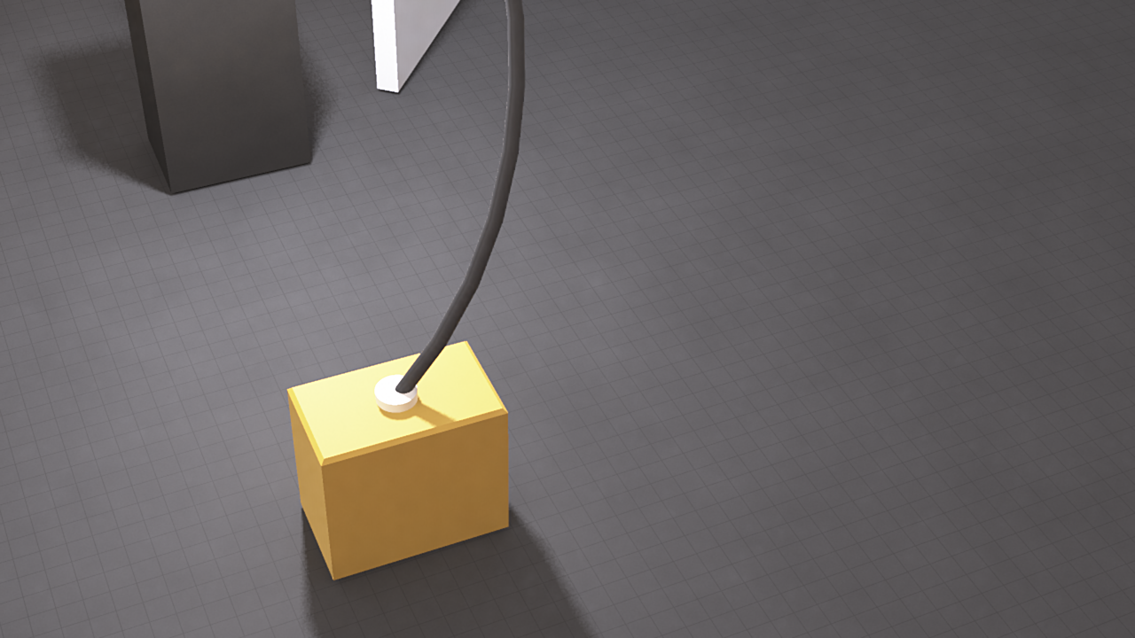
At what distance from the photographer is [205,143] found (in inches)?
38.32

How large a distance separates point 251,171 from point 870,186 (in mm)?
370

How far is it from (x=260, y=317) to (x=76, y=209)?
0.151 m

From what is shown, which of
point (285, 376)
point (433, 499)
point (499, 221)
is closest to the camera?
point (499, 221)

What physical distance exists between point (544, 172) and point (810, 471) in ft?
0.919

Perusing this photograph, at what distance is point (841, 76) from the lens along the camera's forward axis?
1099 millimetres

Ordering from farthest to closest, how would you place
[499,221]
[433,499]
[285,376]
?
[285,376]
[433,499]
[499,221]

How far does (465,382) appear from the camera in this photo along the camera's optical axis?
75.7cm

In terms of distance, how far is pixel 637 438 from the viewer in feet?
2.769

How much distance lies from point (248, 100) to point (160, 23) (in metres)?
0.074

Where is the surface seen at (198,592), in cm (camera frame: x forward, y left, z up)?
(76.4, 16.8, -12.4)

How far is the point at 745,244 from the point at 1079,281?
0.188 meters

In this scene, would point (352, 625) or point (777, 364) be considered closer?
point (352, 625)

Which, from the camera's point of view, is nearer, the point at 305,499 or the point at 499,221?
the point at 499,221

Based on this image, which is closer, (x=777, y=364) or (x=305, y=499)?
(x=305, y=499)

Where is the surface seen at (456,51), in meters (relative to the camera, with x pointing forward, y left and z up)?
(1.112, 0.074, 0.177)

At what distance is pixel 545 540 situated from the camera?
2.596 ft

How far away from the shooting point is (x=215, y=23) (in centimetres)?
92.8

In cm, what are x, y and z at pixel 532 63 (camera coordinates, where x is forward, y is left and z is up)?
(110.3, 2.3, 16.8)

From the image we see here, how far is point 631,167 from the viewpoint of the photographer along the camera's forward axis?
3.339ft

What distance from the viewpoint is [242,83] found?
959 millimetres

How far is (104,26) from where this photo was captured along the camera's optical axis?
1127 mm

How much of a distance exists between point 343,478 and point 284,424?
126mm
